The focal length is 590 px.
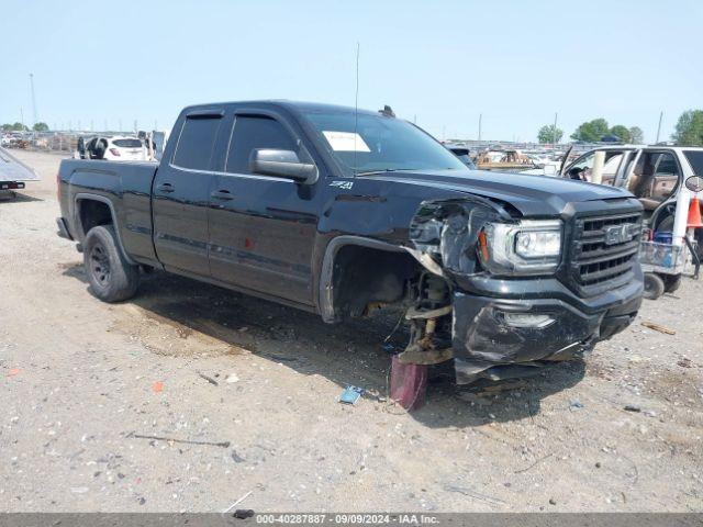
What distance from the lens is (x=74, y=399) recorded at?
3.91 metres

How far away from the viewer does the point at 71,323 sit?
5504 mm

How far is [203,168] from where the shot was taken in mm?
4906

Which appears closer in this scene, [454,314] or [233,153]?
[454,314]

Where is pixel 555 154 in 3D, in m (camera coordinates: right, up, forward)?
(12.39, 6.65, 35.81)

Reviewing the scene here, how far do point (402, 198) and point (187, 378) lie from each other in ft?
6.87

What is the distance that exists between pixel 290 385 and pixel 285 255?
3.05 ft

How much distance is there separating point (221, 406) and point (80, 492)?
1065mm

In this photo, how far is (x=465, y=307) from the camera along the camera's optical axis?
316cm

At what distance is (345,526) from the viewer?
272cm

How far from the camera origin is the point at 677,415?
3.85m

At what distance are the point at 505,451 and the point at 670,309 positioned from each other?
4128 millimetres

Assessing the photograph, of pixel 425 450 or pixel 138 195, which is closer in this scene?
pixel 425 450

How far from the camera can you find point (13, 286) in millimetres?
6836

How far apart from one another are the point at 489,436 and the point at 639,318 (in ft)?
10.9

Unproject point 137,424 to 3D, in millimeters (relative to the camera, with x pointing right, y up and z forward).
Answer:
(-1305, -983, 3598)

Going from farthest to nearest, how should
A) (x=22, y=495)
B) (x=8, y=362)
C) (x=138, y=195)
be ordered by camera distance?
(x=138, y=195) > (x=8, y=362) > (x=22, y=495)

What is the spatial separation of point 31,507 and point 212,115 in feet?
10.7

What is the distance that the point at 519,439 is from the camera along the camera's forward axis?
3514mm

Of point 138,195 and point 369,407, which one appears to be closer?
point 369,407

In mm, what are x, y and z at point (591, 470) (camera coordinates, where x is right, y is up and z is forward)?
(1309, -1129, 3211)

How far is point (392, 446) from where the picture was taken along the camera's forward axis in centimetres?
340

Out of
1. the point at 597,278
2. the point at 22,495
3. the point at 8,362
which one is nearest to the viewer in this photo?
the point at 22,495
